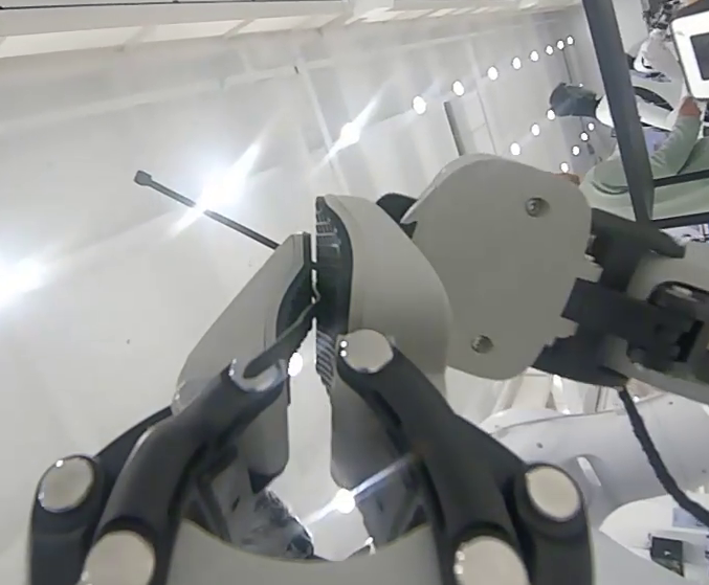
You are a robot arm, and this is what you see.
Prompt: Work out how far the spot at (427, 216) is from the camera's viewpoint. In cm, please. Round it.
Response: 14cm

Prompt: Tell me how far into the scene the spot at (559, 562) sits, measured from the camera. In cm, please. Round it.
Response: 7cm

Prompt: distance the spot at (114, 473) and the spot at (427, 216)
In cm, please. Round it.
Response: 10cm

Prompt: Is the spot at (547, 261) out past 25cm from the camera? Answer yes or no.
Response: No

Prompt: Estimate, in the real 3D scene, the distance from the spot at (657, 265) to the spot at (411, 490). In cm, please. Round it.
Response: 11cm

